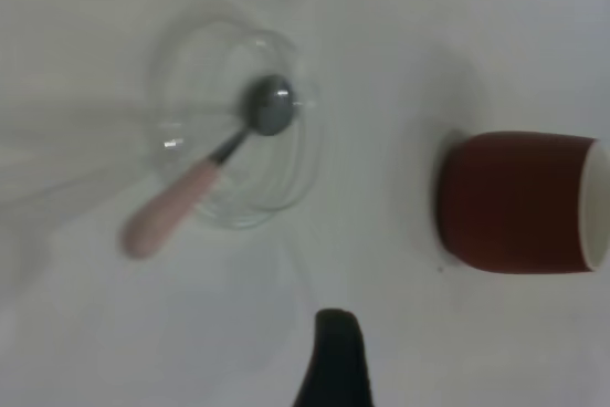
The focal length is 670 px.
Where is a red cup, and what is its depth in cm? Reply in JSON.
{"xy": [523, 206], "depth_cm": 40.0}
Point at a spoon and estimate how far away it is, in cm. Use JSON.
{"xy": [267, 106], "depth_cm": 30.6}
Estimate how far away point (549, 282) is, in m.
0.612
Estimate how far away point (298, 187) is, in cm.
32.8
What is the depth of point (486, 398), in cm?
51.0
